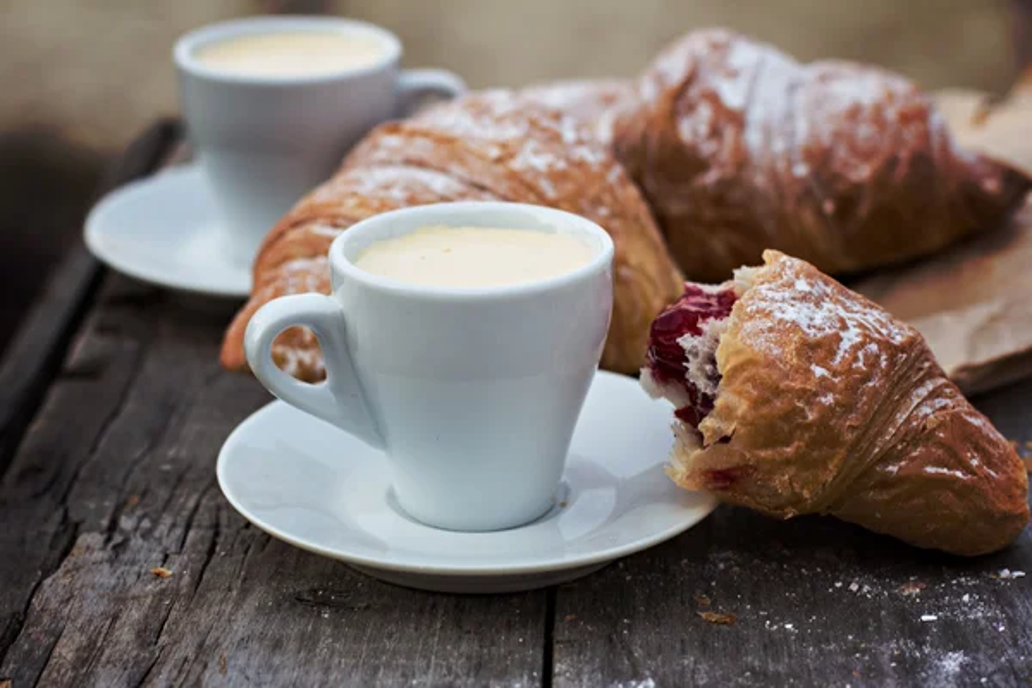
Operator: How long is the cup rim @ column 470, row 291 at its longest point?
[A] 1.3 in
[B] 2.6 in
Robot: B
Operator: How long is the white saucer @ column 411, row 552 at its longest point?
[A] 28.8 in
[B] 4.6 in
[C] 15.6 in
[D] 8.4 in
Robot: B
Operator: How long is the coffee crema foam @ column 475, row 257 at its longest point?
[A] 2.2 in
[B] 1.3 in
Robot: A
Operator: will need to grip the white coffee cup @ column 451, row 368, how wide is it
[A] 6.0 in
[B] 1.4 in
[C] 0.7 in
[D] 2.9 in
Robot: D
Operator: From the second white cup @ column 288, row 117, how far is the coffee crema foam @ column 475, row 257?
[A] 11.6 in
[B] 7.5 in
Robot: B
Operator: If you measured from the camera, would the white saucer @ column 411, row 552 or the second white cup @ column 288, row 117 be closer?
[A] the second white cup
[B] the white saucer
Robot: B
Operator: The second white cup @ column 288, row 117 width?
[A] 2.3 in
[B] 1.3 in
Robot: A
